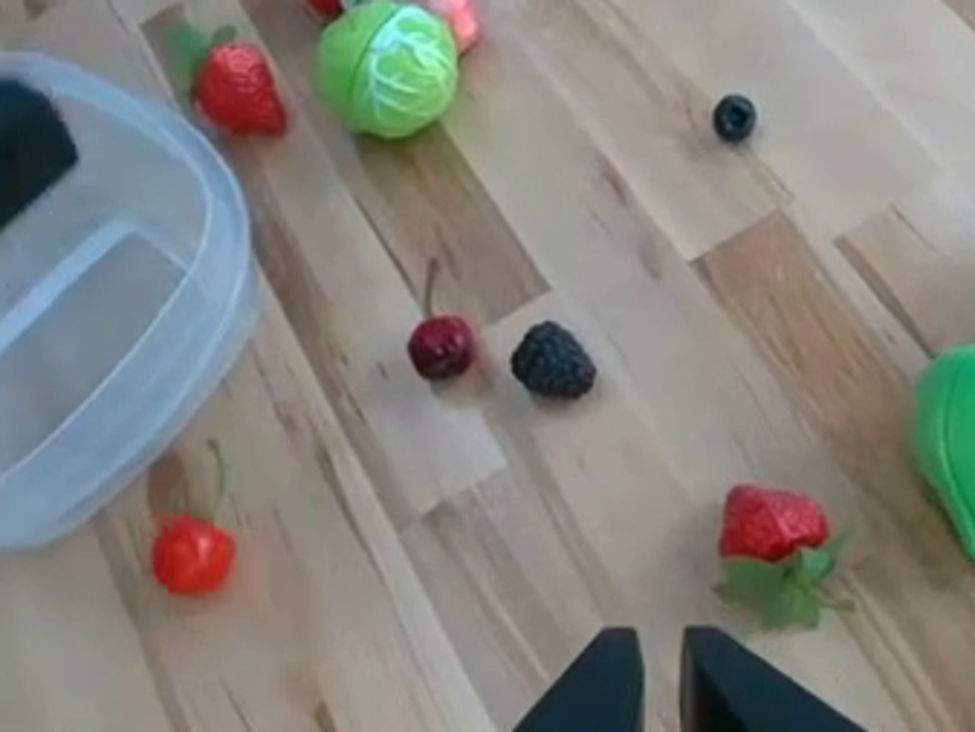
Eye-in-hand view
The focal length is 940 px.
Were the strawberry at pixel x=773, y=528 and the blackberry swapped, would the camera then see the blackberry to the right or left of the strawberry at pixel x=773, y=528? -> right
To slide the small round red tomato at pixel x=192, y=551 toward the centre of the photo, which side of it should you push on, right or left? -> left
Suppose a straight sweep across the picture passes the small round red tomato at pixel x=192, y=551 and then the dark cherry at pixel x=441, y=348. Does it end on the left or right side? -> right
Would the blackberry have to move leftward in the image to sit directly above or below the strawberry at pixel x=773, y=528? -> no
